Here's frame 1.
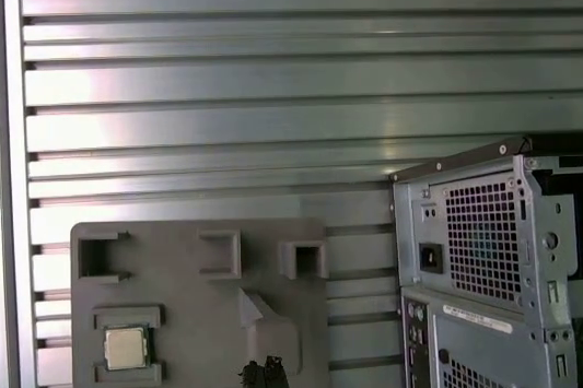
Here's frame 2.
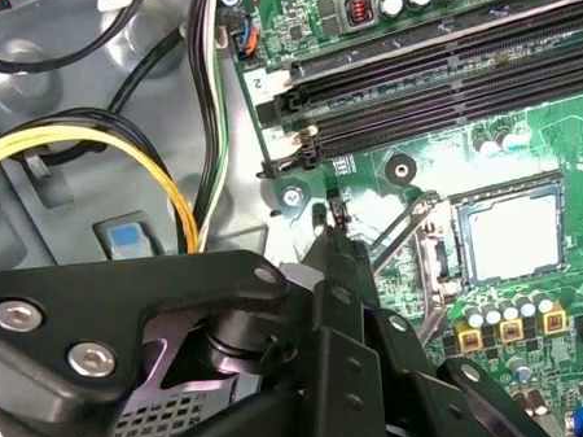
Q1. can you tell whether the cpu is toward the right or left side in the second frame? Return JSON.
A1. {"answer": "right"}

